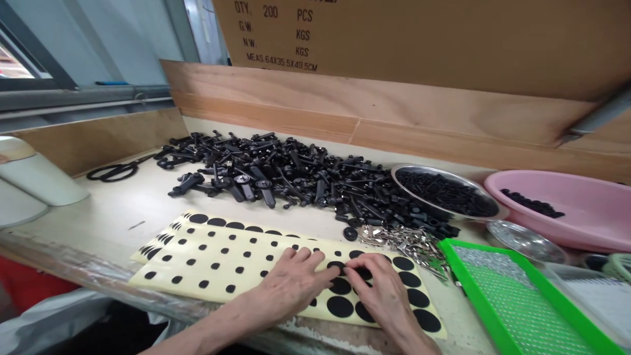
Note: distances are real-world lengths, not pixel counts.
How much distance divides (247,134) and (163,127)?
30.9cm

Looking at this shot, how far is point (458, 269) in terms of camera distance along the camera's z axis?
0.336 m

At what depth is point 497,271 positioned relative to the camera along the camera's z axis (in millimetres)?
364

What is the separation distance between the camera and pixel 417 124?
0.503 metres

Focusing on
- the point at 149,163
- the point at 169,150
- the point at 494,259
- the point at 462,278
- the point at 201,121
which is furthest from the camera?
the point at 201,121

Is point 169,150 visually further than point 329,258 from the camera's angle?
Yes

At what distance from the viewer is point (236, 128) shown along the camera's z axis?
2.021ft

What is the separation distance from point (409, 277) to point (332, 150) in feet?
1.620

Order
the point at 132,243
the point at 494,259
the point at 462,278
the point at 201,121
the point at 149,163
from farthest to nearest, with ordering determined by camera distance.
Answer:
the point at 201,121 → the point at 149,163 → the point at 494,259 → the point at 462,278 → the point at 132,243

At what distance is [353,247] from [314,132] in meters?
0.479

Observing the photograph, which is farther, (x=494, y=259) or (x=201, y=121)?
(x=201, y=121)

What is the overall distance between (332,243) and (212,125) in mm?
716

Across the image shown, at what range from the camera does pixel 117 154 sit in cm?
43.6

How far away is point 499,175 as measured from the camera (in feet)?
1.871

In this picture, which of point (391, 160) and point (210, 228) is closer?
point (210, 228)

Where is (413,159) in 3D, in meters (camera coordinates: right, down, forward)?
(0.329, -0.082, 0.585)

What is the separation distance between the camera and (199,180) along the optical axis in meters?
0.405

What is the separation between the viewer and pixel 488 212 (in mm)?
465

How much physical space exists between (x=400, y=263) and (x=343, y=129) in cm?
49.8

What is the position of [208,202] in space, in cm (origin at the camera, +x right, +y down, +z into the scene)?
(-27.8, 8.4, 38.4)

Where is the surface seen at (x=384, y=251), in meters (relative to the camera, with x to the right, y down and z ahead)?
(0.142, 0.206, 0.359)

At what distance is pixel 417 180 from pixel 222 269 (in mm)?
634

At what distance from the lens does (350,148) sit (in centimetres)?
59.6
